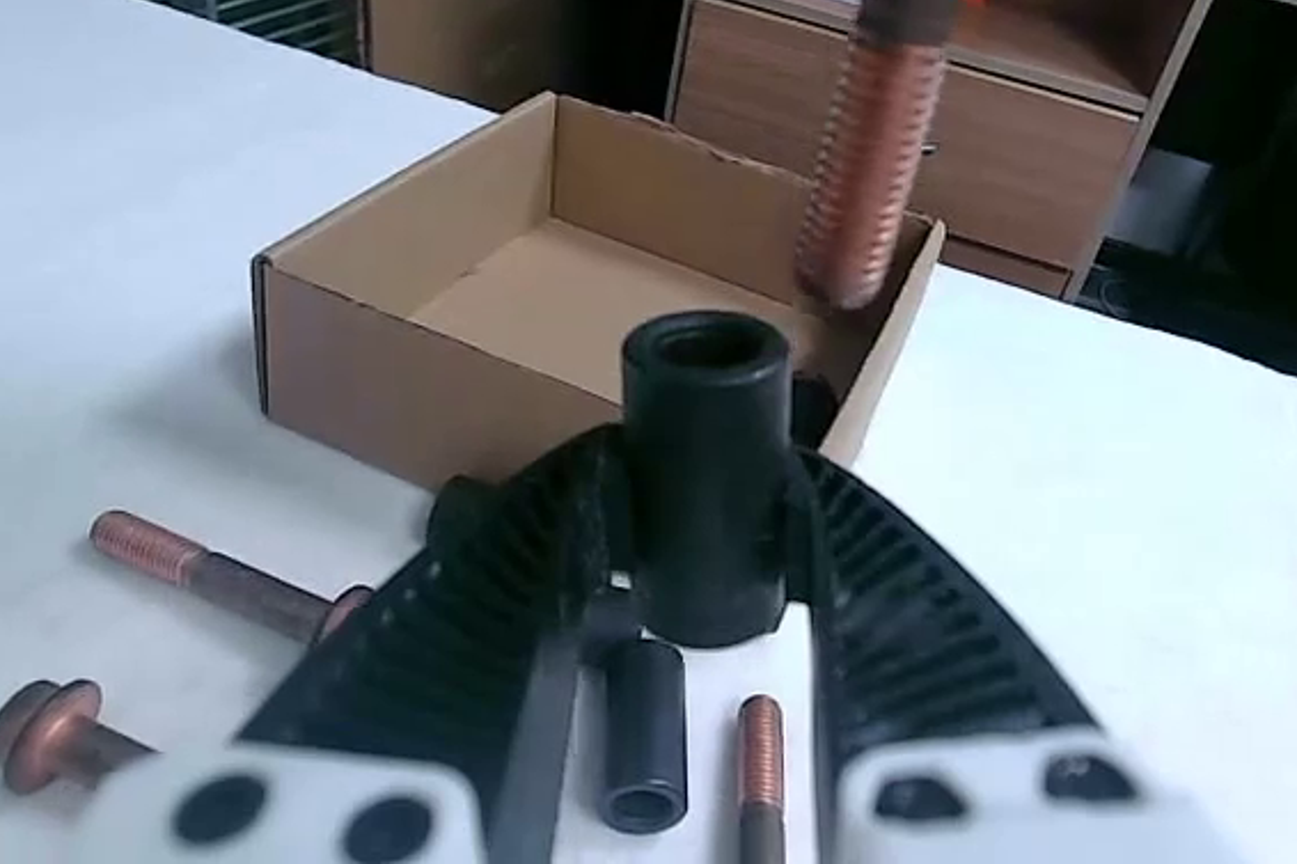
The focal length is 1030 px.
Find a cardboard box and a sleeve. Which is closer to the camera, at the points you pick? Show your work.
Cardboard box: pixel (397, 376), depth ≈ 25.5 cm
Sleeve: pixel (709, 475), depth ≈ 11.8 cm
Comparison: 11.8 < 25.5
Closer to the camera: sleeve
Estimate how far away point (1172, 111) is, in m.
1.758
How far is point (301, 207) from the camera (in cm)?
38.0
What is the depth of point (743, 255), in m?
0.379
